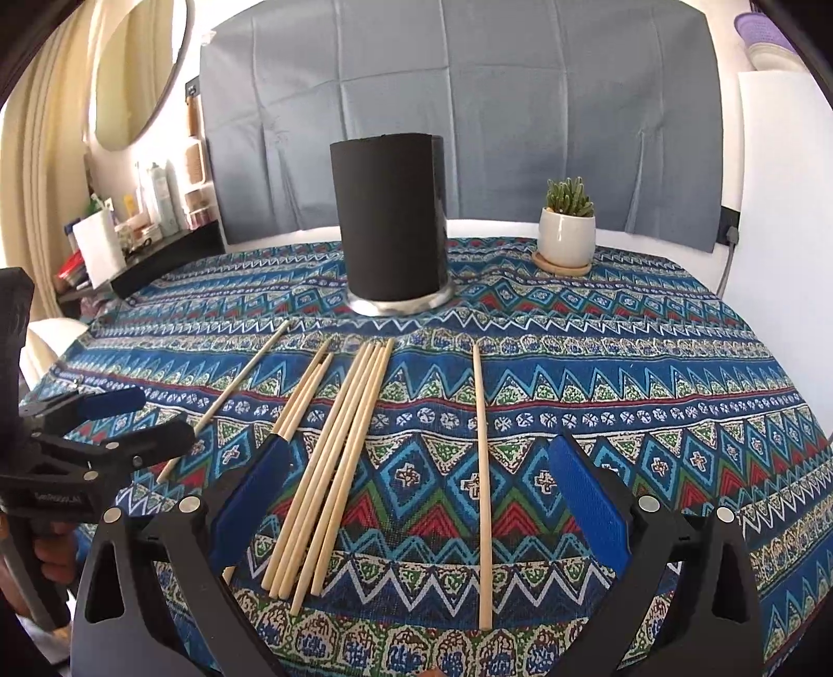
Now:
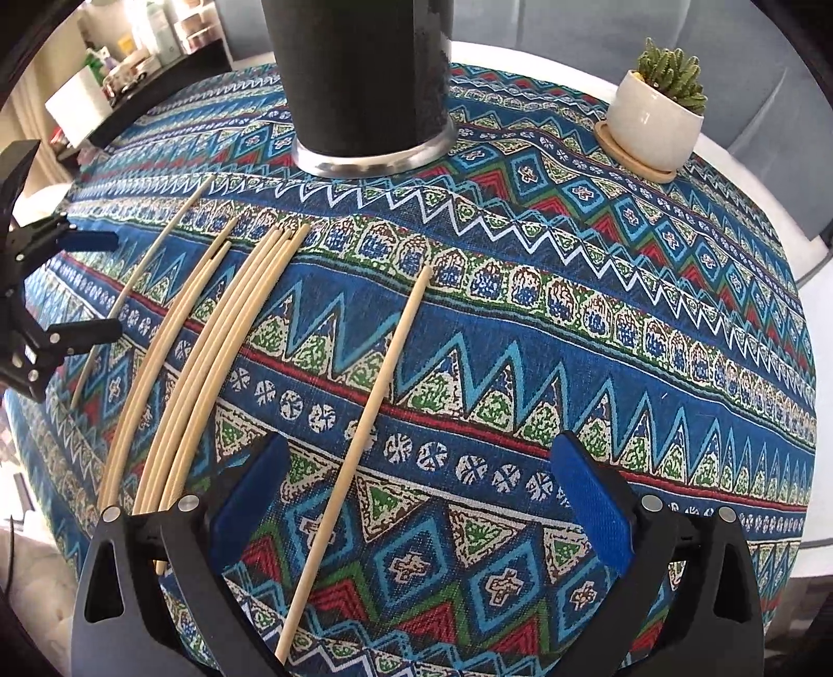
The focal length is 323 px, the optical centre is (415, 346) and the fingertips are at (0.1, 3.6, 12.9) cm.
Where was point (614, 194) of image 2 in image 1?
[558, 290]
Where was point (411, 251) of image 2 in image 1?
[463, 341]
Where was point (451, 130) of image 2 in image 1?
[450, 281]
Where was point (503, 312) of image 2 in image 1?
[525, 356]
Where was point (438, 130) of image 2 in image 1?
[446, 281]
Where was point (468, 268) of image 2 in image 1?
[497, 343]
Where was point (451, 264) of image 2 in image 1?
[487, 343]
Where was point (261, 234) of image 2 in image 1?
[355, 348]
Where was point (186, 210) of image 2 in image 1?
[274, 341]
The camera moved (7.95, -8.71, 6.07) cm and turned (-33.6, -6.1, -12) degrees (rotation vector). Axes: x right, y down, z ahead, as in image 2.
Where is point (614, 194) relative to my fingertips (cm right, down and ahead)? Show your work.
Same point in image 1: (558, 290)
Lens distortion: too large to triangulate
Depth ≈ 16.7 cm
Right of the camera ≈ 13.3 cm
Down from the camera ≈ -10.2 cm
Offset = (right, down, depth) - fingertips = (13.3, -10.2, 16.7) - (0.1, 3.6, 12.9) = (13.2, -13.8, 3.8) cm
Between the fingers? no
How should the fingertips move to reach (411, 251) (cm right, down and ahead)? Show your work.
Same point in image 1: (463, 341)
Lens distortion: small
Corrected for the turn = (463, 341) rotated by (33.6, 6.1, 12) degrees = (537, 141)
Disparity in x = 537 - 411 = 126 px
Pixels from centre = 537 - 415 = 122 px
Depth = (focal length · move right - pixels from centre · move ahead) / disparity = (323 · 7.95 - 122 · 6.07) / 126 = (2567.85 - 740.54) / 126 = 1827.31 / 126 = 14.5 cm
Right of the camera = (x - centre x) · depth / focal length = (411 - 415) · 14.5 / 323 = -0.2 cm
Down from the camera = (y - centre y) · depth / focal length = (251 - 346) · 14.5 / 323 = -4.3 cm
Offset = (right, down, depth) - fingertips = (-0.2, -4.3, 14.5) - (0.1, 3.6, 12.9) = (-0.3, -7.9, 1.6) cm
Between the fingers? no
